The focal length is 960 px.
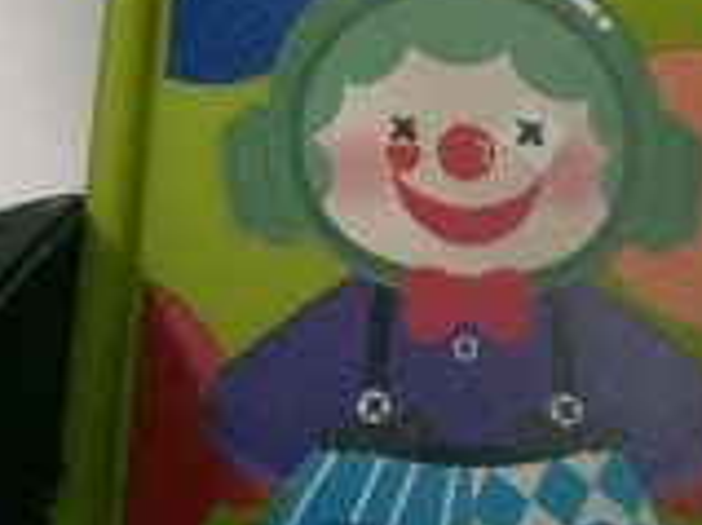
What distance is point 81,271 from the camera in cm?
8.2

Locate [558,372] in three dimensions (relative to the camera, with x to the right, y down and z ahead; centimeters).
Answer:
(1.7, 0.9, 8.0)

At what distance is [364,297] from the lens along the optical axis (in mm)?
82

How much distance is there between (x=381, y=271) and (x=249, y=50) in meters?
0.024

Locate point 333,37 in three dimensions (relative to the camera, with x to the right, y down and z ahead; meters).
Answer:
(-0.002, -0.021, 0.087)

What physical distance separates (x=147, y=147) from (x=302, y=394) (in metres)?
0.026

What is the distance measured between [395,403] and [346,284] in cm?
1.1

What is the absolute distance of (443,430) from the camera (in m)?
0.079

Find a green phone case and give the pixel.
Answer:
(461, 200)

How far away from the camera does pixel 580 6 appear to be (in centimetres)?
8.7

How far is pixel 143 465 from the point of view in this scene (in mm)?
80

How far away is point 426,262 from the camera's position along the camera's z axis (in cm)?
8.2

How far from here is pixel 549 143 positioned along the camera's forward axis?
0.084m

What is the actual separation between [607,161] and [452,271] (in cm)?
1.7

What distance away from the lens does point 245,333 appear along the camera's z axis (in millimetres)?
82
